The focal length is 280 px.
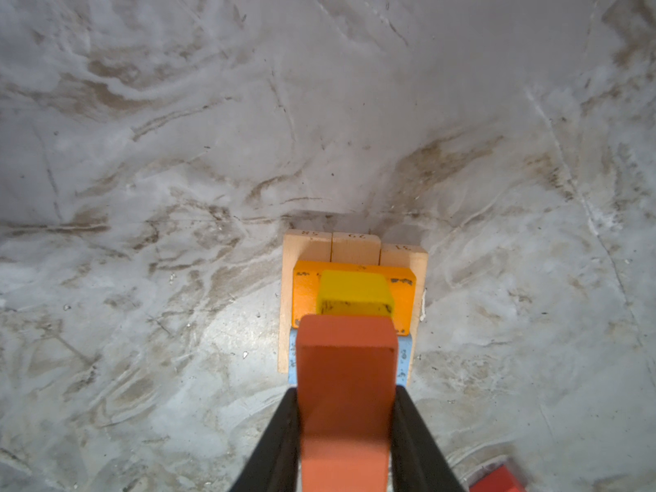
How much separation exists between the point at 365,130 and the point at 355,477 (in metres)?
0.135

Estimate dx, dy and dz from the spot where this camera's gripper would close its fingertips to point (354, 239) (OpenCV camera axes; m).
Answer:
(0.008, -0.053, 0.045)

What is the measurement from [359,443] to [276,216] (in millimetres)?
104

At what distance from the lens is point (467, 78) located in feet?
0.431

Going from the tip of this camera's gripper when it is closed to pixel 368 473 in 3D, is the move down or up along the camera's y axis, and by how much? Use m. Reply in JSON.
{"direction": "down", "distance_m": 0.019}

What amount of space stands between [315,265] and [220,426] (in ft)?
0.425

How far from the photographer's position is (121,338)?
0.172 m

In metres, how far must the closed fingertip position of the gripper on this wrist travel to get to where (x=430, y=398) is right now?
0.109

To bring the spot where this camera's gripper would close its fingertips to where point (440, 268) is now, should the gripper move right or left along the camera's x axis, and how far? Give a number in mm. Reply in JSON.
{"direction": "right", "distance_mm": 59}

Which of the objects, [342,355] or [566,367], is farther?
[566,367]

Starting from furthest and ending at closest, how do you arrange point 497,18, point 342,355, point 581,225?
point 581,225
point 497,18
point 342,355

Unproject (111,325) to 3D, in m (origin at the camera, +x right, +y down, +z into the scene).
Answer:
(-0.126, 0.043, 0.170)

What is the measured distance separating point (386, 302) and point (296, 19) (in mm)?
127

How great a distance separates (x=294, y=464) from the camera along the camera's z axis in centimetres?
8.2

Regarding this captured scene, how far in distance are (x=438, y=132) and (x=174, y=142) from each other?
0.134 meters

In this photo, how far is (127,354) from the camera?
175mm

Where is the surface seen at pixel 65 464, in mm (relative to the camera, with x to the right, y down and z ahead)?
(-174, 136, 197)

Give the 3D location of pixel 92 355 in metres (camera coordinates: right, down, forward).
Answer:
(-0.141, 0.061, 0.176)

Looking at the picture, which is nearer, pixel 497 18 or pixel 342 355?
pixel 342 355

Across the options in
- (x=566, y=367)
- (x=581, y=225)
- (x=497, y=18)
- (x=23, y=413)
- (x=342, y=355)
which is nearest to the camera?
(x=342, y=355)

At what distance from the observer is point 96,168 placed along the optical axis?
0.149m

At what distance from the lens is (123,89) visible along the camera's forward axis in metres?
0.140

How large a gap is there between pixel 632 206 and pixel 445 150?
0.361 feet

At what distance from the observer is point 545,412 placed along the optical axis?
0.572 ft

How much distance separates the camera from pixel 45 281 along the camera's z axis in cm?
16.5

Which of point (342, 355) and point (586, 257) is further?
point (586, 257)

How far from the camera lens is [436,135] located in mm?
138
